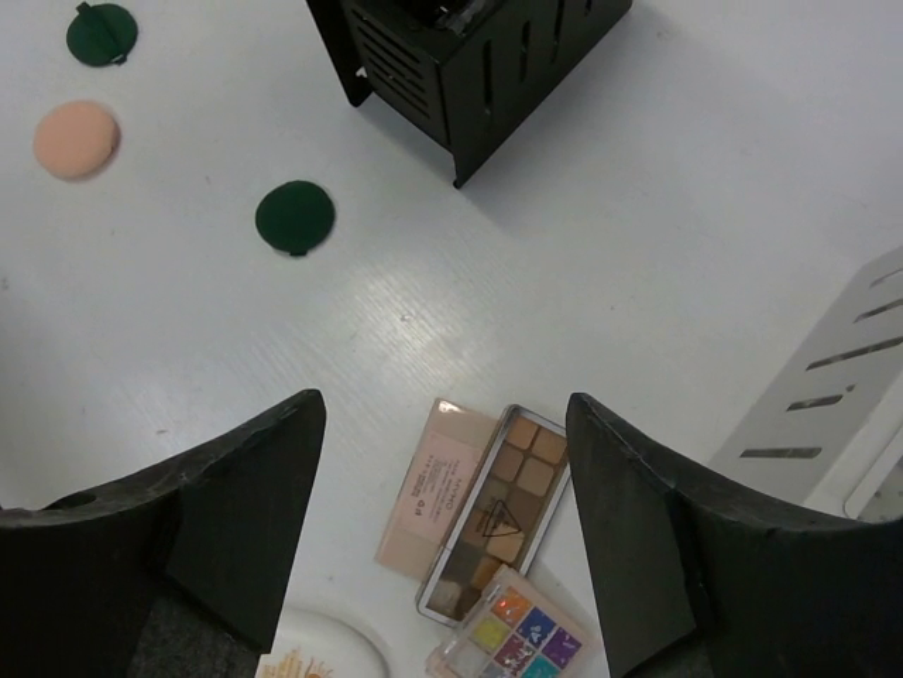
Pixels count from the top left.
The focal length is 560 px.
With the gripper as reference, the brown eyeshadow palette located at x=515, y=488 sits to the right.
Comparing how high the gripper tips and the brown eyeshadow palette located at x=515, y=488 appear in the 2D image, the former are higher.
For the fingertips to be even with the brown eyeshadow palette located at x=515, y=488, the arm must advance 5.9 cm.
